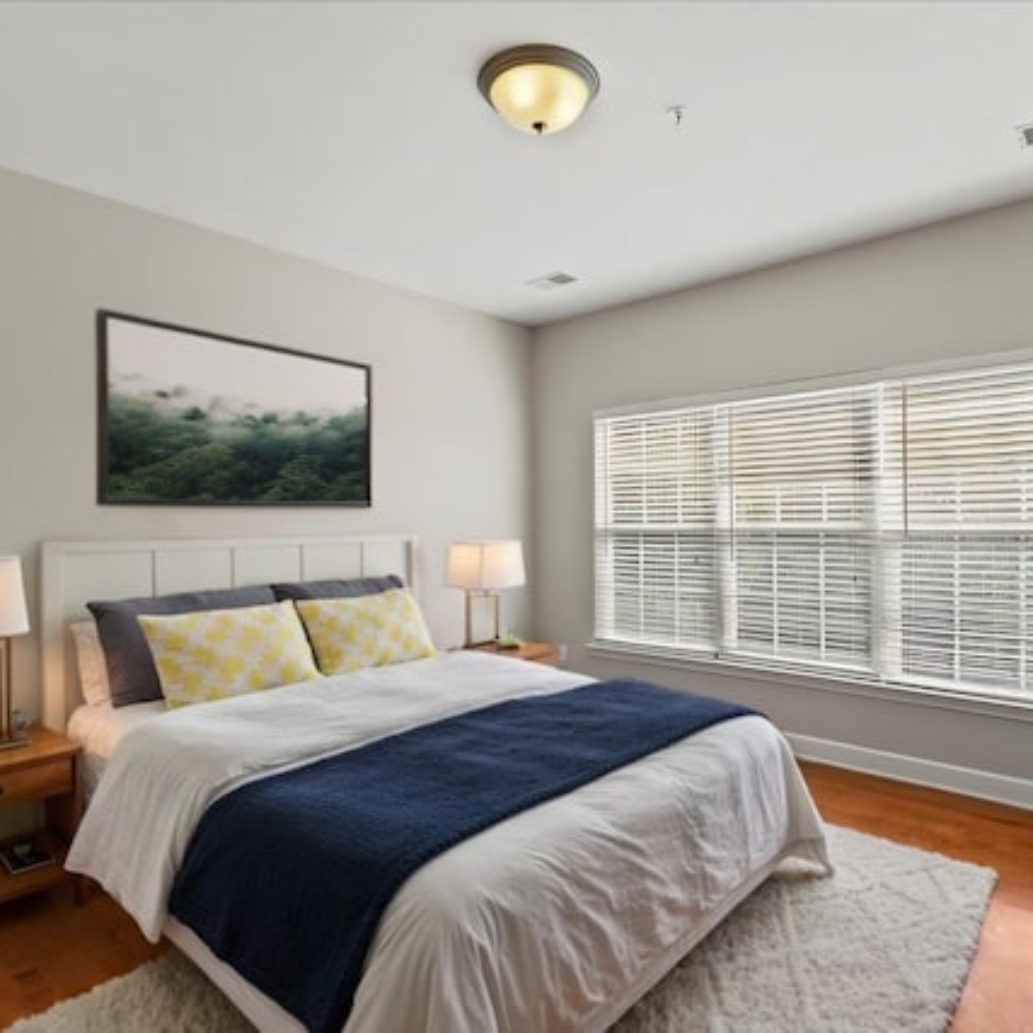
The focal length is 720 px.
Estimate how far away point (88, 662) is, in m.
2.835
